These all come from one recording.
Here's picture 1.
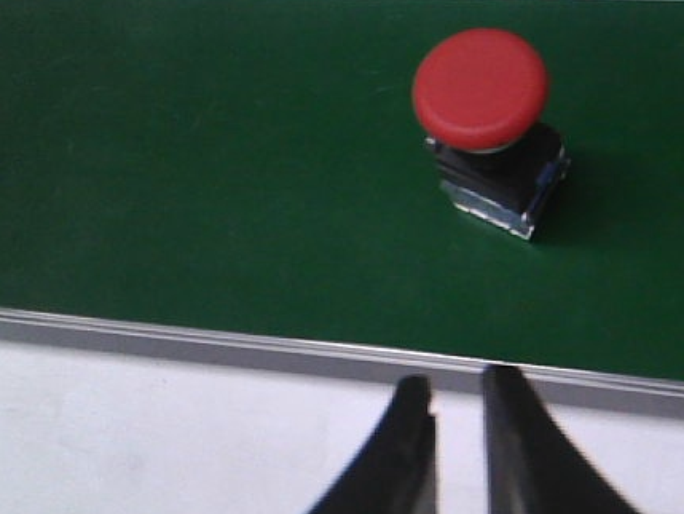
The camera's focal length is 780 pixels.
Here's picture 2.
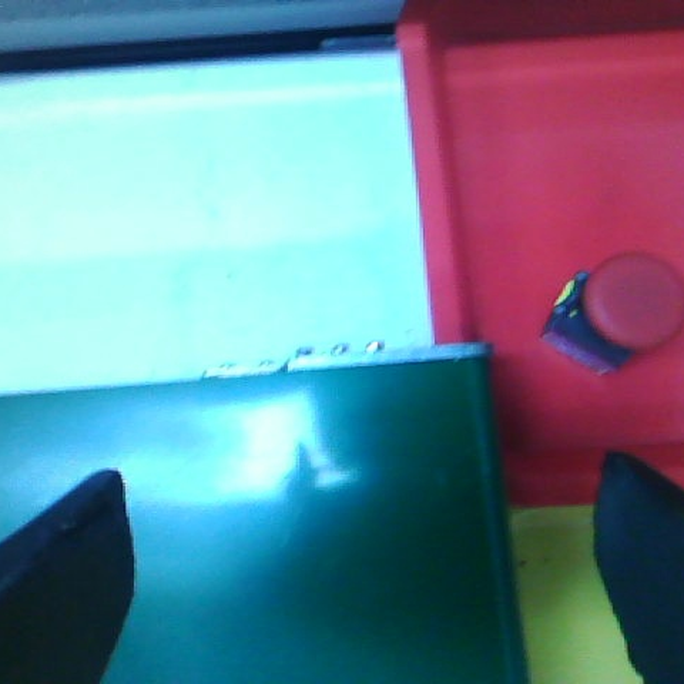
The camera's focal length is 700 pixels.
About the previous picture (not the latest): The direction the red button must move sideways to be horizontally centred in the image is left.
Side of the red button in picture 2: right.
